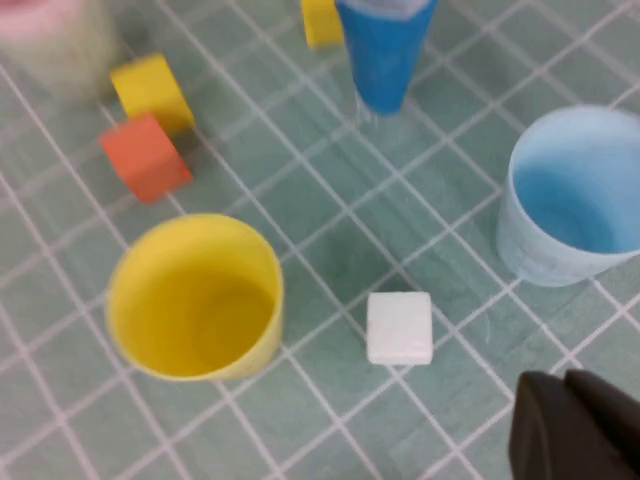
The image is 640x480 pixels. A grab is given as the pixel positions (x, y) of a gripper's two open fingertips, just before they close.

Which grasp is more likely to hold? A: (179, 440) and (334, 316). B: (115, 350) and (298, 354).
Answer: B

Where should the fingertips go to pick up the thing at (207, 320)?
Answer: [[164, 390], [292, 289]]

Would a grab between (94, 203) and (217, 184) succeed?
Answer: No

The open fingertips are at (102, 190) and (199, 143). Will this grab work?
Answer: Yes

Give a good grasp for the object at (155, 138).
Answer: [[109, 190], [190, 145]]

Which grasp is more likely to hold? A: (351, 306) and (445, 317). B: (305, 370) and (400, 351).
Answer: A

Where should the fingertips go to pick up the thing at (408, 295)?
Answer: [[347, 334], [447, 334]]

